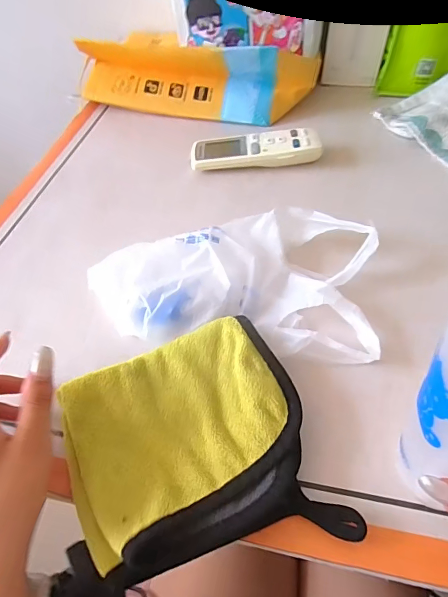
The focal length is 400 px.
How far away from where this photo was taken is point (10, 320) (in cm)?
35.1

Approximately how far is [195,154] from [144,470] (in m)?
0.357

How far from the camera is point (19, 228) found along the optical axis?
0.431 metres

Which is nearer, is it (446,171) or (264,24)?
(446,171)

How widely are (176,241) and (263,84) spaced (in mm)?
301

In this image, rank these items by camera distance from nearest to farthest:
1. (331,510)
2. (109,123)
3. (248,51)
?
(331,510)
(248,51)
(109,123)

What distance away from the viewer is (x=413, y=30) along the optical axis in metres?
0.512

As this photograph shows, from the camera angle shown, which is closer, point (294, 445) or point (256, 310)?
point (294, 445)

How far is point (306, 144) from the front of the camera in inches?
18.02

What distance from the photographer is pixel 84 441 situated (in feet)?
0.867

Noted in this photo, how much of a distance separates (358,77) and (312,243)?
1.181 ft

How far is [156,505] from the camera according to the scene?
23.4 centimetres

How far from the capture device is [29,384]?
0.241m

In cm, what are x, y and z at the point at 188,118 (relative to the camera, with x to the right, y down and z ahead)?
(-4.8, -24.7, 54.8)

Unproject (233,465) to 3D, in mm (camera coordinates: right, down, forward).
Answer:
(6, 105, 250)

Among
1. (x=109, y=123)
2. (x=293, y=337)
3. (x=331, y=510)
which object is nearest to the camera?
(x=331, y=510)

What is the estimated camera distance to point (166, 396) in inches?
11.30

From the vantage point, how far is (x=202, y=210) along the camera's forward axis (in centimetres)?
45.2

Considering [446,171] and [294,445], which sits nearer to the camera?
[294,445]

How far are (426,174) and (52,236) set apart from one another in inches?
16.34

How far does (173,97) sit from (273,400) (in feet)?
1.505

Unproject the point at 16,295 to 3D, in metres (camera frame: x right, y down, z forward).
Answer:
(-0.192, -0.003, 0.370)

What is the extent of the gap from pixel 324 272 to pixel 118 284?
0.187m
